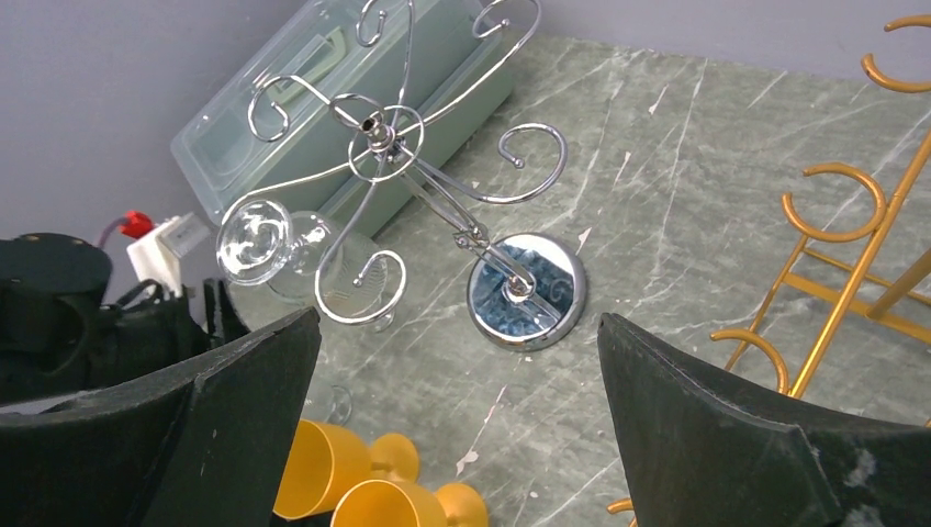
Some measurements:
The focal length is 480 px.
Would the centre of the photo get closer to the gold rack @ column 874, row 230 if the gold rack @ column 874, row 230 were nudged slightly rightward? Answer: no
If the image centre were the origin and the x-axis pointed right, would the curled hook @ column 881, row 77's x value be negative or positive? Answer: positive
